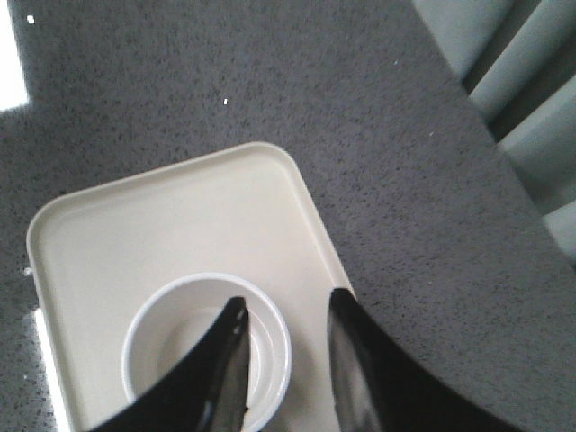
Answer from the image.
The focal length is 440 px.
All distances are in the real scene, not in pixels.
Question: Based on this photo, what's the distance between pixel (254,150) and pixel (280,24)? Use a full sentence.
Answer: Between pixel (254,150) and pixel (280,24), the distance is 6 in.

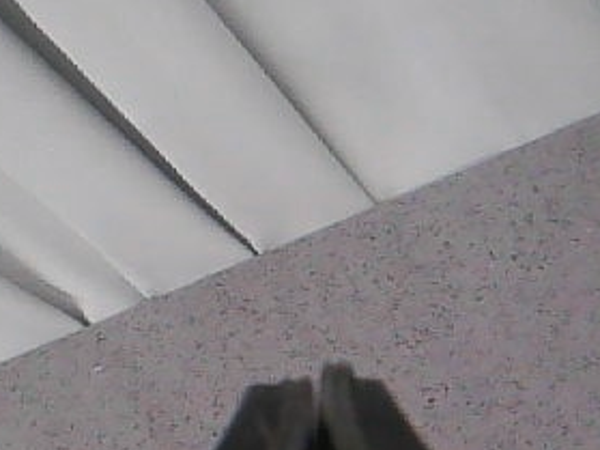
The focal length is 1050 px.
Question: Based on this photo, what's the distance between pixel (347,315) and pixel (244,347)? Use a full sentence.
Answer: Between pixel (347,315) and pixel (244,347), the distance is 3 in.

